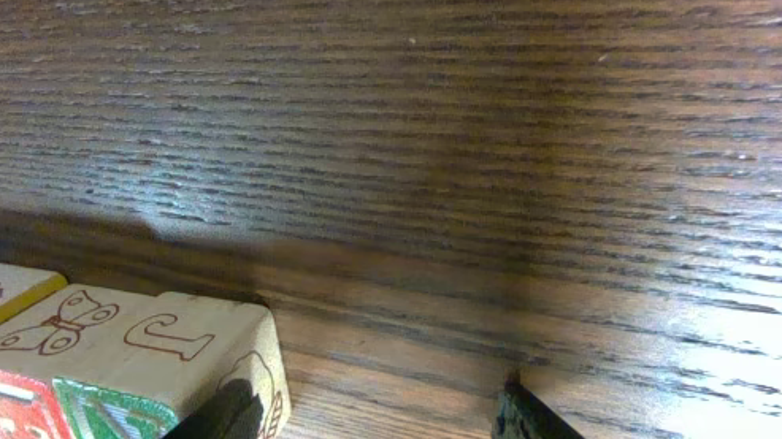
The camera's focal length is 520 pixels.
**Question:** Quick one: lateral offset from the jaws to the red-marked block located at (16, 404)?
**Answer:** I'd say 7.0 cm left.

